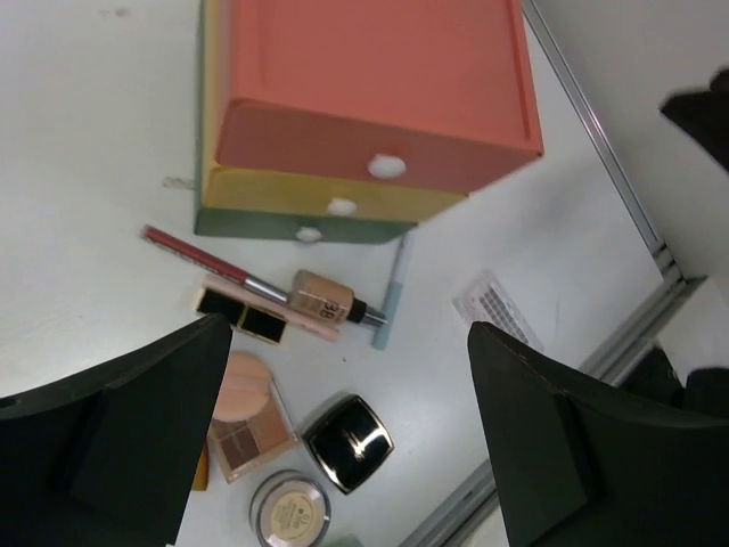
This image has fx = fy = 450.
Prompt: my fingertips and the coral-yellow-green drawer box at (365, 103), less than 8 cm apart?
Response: No

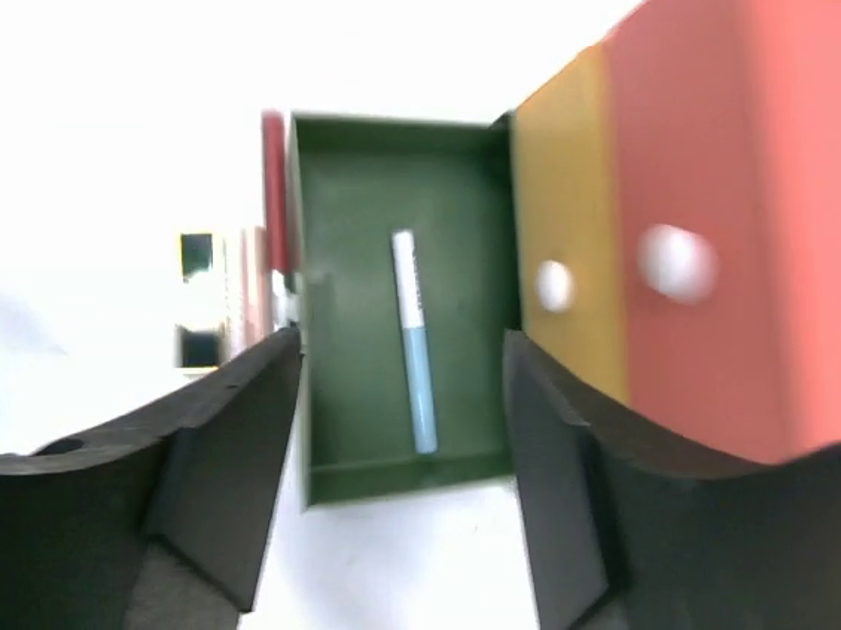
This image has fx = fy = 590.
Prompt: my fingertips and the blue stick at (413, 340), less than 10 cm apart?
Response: No

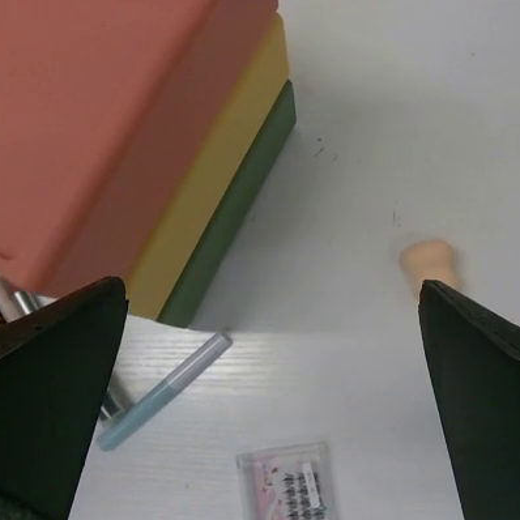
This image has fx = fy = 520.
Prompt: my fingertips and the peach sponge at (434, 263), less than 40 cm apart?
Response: Yes

